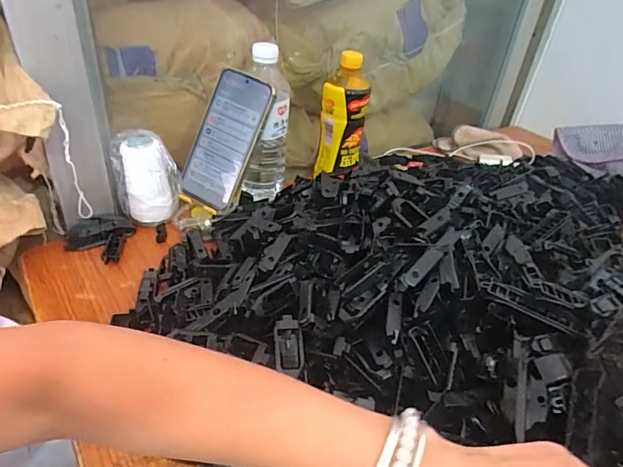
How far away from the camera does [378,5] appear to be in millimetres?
741

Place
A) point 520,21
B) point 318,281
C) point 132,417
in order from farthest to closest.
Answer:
point 520,21
point 318,281
point 132,417

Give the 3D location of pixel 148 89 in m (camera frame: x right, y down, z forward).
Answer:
(-0.209, -0.185, 0.556)

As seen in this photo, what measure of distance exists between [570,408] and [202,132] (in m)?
0.465

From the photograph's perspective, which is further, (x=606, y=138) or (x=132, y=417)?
(x=606, y=138)

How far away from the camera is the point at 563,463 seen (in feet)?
0.712

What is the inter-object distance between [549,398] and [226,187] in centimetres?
39.0

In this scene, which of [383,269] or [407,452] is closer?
[407,452]

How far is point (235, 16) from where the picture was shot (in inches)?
24.03

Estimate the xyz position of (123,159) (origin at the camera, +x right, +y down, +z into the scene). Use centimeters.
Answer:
(-22.1, -8.7, 51.0)

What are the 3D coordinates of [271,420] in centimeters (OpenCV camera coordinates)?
(-2.0, 9.5, 21.9)

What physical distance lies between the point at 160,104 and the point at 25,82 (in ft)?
0.571

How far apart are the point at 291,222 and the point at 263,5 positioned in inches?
18.35

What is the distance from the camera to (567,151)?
790 millimetres

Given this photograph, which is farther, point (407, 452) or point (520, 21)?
point (520, 21)

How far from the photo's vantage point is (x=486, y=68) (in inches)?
41.36

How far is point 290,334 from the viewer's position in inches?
13.25

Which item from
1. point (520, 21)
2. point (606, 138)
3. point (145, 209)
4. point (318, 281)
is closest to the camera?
point (318, 281)

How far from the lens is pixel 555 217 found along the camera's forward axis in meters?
0.453

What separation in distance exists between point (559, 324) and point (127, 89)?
52.8 cm

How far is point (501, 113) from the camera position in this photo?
102.6 cm

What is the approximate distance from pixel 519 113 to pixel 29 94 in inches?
39.24

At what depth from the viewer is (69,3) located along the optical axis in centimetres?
42.0
